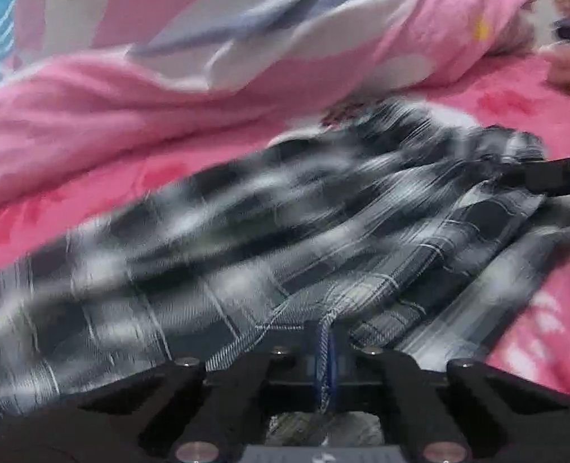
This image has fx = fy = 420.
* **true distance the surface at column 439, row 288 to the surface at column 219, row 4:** 360 millimetres
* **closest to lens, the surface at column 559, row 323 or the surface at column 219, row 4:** the surface at column 559, row 323
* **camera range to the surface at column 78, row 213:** 351 millimetres
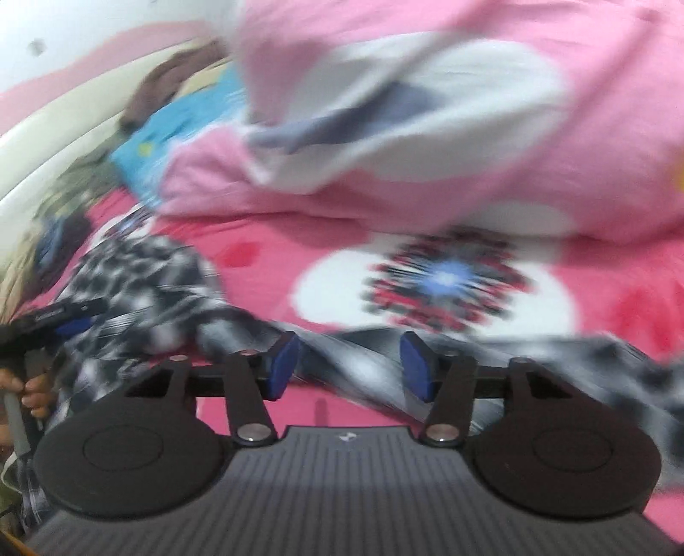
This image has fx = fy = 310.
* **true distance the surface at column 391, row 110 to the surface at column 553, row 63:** 134 millimetres
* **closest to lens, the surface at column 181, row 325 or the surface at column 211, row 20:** the surface at column 181, row 325
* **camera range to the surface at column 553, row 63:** 161 millimetres
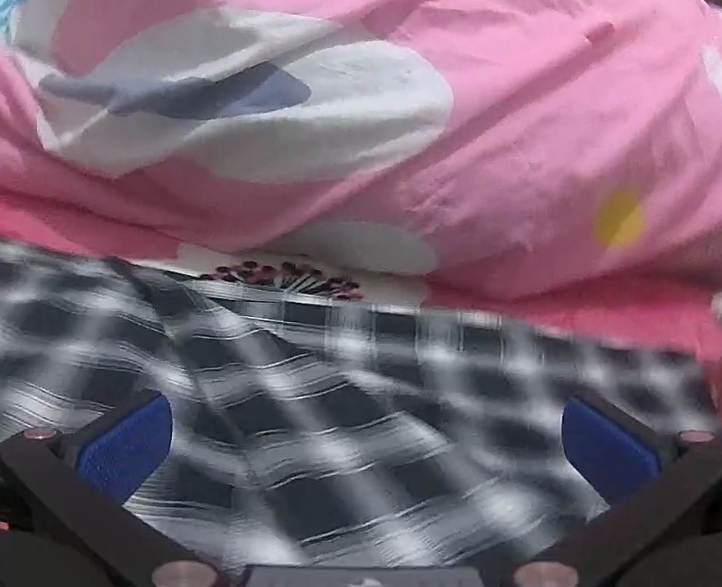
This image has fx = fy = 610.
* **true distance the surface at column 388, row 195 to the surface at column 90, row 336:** 219 millimetres
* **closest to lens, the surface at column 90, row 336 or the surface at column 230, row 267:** the surface at column 90, row 336
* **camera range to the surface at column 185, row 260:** 462 millimetres
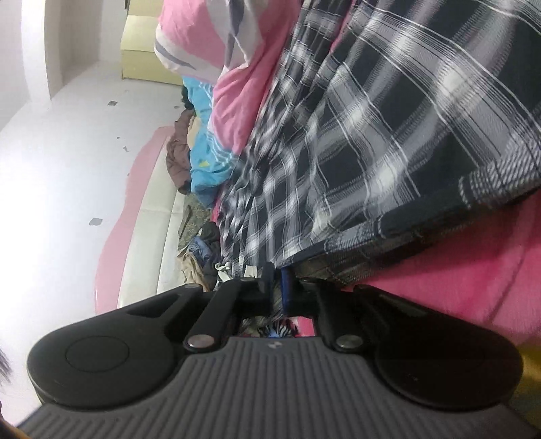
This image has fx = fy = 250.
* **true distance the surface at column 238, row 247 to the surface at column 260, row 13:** 450 millimetres
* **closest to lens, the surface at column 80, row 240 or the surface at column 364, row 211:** the surface at column 364, row 211
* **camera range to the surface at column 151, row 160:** 1520 millimetres
